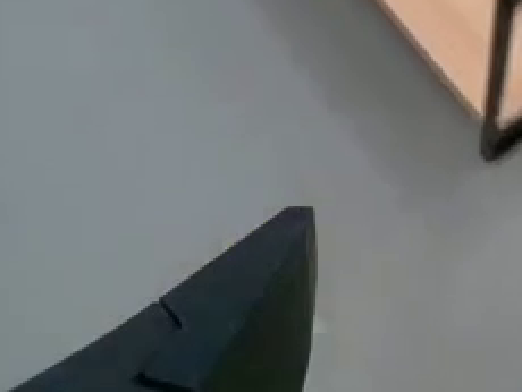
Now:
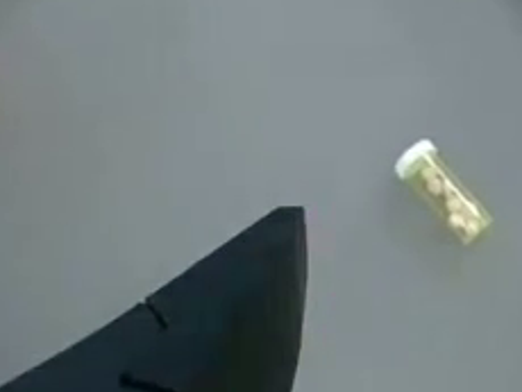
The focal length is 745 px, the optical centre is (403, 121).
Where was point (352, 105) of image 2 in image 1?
[161, 211]
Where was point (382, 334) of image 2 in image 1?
out of view
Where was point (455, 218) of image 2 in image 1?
hidden
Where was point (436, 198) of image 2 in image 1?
hidden
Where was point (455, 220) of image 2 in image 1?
hidden
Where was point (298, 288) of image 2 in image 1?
on the gripper
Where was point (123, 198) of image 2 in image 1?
out of view
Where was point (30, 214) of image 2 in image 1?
out of view
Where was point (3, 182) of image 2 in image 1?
out of view
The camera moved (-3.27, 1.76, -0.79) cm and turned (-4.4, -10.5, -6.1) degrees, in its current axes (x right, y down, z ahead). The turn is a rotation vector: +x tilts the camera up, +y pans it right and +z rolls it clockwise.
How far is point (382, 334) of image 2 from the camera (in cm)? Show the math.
In image 1: out of view, so can't triangulate
Depth by eye: about 41.9 cm
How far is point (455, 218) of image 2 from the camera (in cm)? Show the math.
In image 1: hidden, so can't triangulate
Depth by eye: about 42.6 cm
